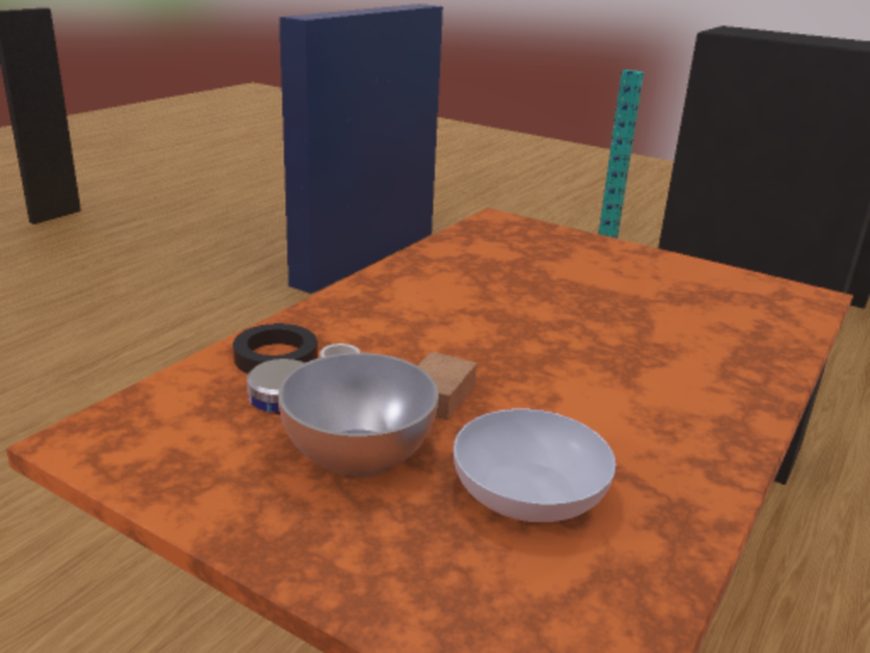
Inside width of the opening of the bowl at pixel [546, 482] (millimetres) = 166 millimetres
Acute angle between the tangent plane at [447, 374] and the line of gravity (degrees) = 90 degrees
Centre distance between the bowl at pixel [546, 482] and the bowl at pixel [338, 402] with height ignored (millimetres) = 198 millimetres
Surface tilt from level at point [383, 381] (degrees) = 73 degrees
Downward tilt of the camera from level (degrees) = 26 degrees
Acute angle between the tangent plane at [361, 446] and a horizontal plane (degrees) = 84 degrees
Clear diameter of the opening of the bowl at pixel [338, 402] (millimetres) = 166 millimetres
